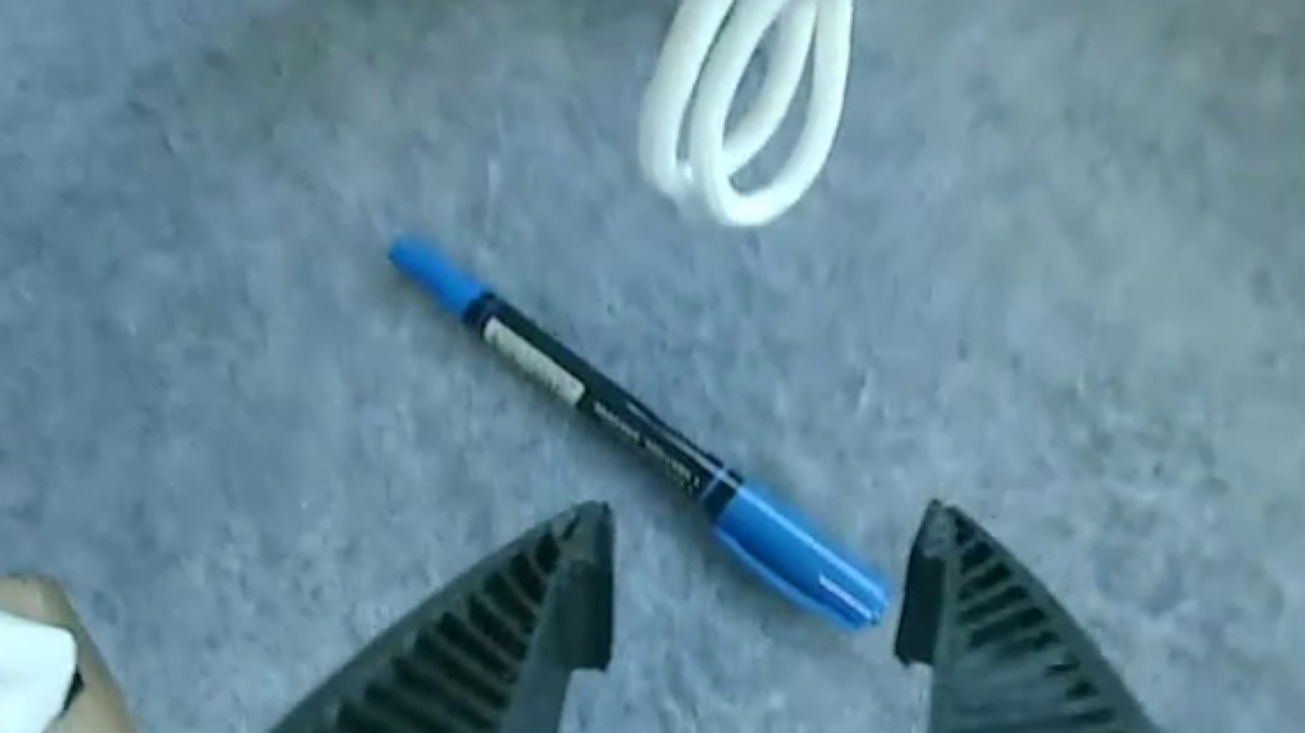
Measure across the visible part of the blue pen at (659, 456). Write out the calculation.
Physical size ≈ 13.7 cm
Edges: (389, 252), (879, 623)
Size in pixels = √((879 - 389)² + (623 - 252)²) = 615 px
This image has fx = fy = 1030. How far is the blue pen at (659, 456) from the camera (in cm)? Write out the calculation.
Distance from the camera = focal length · physical size / size in pixels = 1030 · 13.7 / 615 = 22.9 cm
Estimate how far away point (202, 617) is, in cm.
21.5
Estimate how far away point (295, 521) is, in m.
0.223
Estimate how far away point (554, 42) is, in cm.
27.2
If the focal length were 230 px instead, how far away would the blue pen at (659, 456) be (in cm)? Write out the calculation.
Distance from the camera = focal length · physical size / size in pixels = 230 · 13.7 / 615 = 5.1 cm
